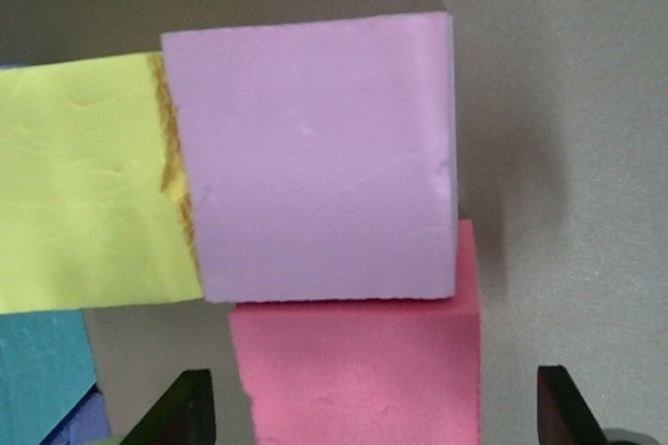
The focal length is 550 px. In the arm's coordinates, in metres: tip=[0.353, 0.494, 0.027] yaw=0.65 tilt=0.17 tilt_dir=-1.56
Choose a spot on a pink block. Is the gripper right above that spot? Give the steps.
Pink block: pixel (363, 387)
Spot straight below the gripper: (376, 375)
Gap right in the image ≈ 0.001 m
Gap up in the image ≈ 0.017 m, after correcting for the viewing angle (in raw pixels, the point is below the landing spot)
Image right, in the arm's axes = (cos(yaw), sin(yaw)) = (cos(0.65), sin(0.65)) = (0.796, 0.605)
Image up, in the arm's axes = (-sin(yaw), cos(yaw)) = (-0.605, 0.796)
Move = gap right × image right + gap up × image up = 0.001 × (0.796, 0.605) + 0.017 × (-0.605, 0.796) = (-0.009, 0.014) m
Target = tip + move = (0.353, 0.494) + (-0.009, 0.014) = (0.344, 0.508) m
Length of the move = √((-0.009)² + 0.014²) = 0.017 m
Lined up (within 0.02 m)? 0.017 < 0.02, so yes
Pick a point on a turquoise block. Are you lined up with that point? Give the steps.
Turquoise block: pixel (26, 371)
Spot straight below the gripper: (376, 375)
Gap right in the image ≈ -0.113 m
Gap up in the image ≈ -0.003 m
Image right, in the arm's axes = (cos(yaw), sin(yaw)) = (cos(0.65), sin(0.65)) = (0.796, 0.605)
Image up, in the arm's axes = (-sin(yaw), cos(yaw)) = (-0.605, 0.796)
Move = gap right × image right + gap up × image up = -0.113 × (0.796, 0.605) + (-0.003) × (-0.605, 0.796) = (-0.088, -0.071) m
Target = tip + move = (0.353, 0.494) + (-0.088, -0.071) = (0.265, 0.423) m
Length of the move = √((-0.088)² + (-0.071)²) = 0.113 m
Lined up (within 0.02 m)? 0.113 ≥ 0.02, so no
